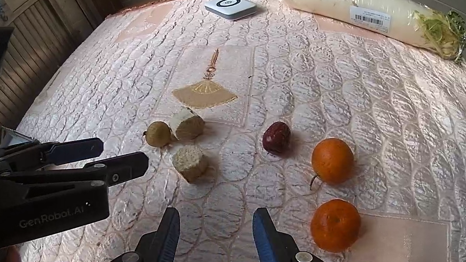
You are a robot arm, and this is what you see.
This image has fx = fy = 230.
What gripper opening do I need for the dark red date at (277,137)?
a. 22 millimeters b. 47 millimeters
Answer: a.
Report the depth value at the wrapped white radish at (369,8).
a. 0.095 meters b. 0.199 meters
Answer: b.
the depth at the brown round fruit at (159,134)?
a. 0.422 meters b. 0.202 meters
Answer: b.
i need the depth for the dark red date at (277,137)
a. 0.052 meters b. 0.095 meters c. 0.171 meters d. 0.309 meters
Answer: c.
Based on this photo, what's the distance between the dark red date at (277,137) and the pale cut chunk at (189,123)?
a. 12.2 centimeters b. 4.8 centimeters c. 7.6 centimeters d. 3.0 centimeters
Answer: c.
